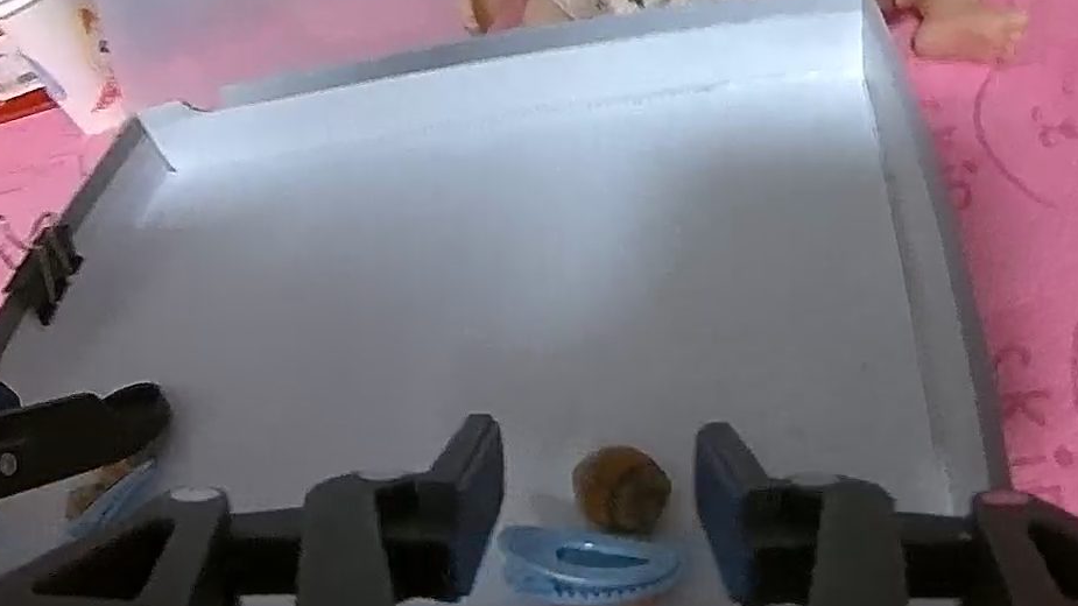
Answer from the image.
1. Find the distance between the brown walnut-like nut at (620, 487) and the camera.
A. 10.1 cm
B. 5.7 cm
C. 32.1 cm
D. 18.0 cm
D.
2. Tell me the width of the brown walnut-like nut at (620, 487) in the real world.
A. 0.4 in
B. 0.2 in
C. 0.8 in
C.
